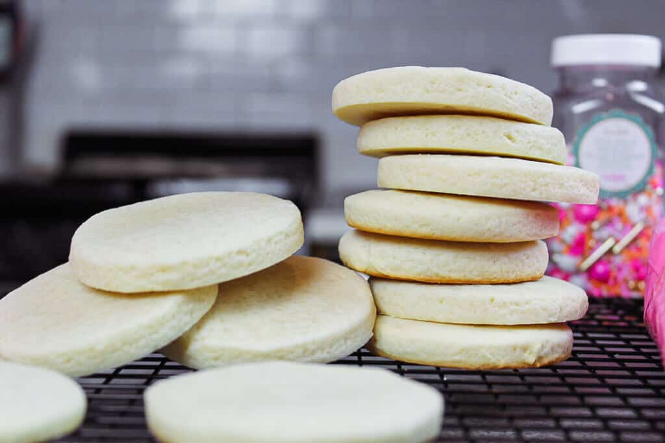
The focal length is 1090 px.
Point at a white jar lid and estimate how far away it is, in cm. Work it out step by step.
Position in the image: (606, 50)
Edge pixels: (552, 50), (660, 50)
Size in the image = 660 - 552 = 108 px
Physical size ≈ 4.3 cm
Distance from the camera = focal length · physical size / size in the image = 1090 · 4.3 / 108 = 43.4 cm
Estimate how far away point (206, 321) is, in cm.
32.5
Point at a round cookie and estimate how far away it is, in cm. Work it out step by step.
Position in the image: (185, 242)
Edge pixels: (69, 257), (301, 224)
Size in the image = √((301 - 69)² + (257 - 224)²) = 234 px
Physical size ≈ 7.0 cm
Distance from the camera = focal length · physical size / size in the image = 1090 · 7.0 / 234 = 32.6 cm
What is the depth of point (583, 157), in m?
0.43
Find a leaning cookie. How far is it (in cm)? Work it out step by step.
Position in the image: (282, 317)
Edge pixels: (162, 351), (369, 296)
Size in the image = √((369 - 162)² + (351 - 296)²) = 214 px
Physical size ≈ 6.5 cm
Distance from the camera = focal length · physical size / size in the image = 1090 · 6.5 / 214 = 33.1 cm
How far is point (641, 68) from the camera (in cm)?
43.5
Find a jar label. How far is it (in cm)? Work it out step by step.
Position in the image: (616, 152)
Edge pixels: (595, 116), (639, 190)
Size in the image = √((639 - 595)² + (190 - 116)²) = 86 px
Physical size ≈ 3.3 cm
Distance from the camera = focal length · physical size / size in the image = 1090 · 3.3 / 86 = 41.8 cm
